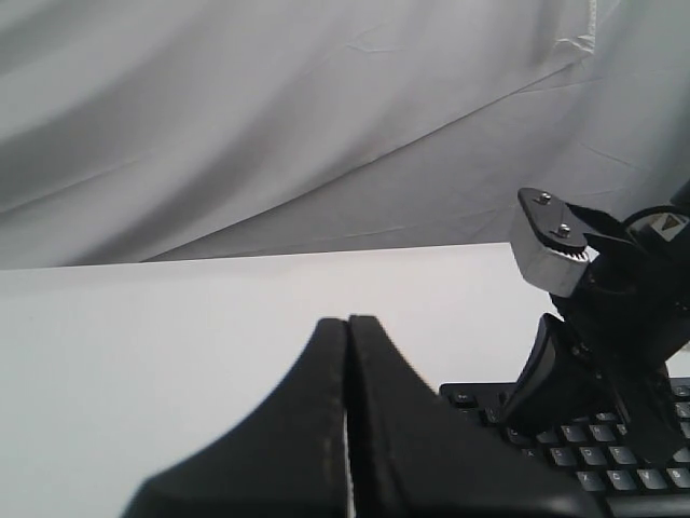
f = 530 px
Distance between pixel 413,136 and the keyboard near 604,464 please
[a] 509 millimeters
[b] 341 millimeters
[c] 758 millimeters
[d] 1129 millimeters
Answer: a
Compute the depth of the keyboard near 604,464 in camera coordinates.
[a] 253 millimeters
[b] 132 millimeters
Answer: a
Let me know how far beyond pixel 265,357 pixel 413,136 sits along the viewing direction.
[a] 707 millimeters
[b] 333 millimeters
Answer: b
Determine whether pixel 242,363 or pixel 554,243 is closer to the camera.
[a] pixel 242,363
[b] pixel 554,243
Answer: b
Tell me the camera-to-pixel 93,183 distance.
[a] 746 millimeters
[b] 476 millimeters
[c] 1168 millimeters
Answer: a
